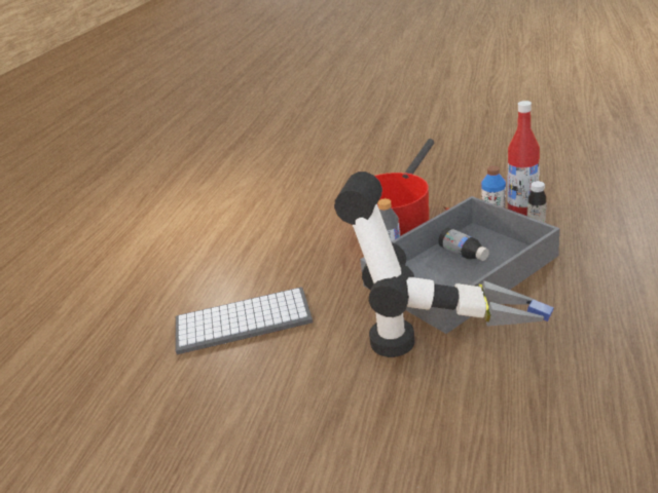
Between the keyboard at x=242, y=319 and the spot at pixel x=469, y=190, the lens is nearest to the keyboard at x=242, y=319.
The Euclidean distance from the keyboard at x=242, y=319 to the bottle at x=537, y=202 measures 76 centimetres.
Between the spot at pixel x=162, y=432 and the spot at pixel x=453, y=290, the distance is 60 centimetres.
How much farther the bottle at x=537, y=202 is than the spot at pixel x=453, y=290 from the camera: 42 centimetres.
The front-to-back separation from the spot at pixel x=529, y=319 back to the spot at pixel x=63, y=395 is 19 centimetres.
The camera sees the spot at pixel x=532, y=272 at a depth of 149 centimetres.
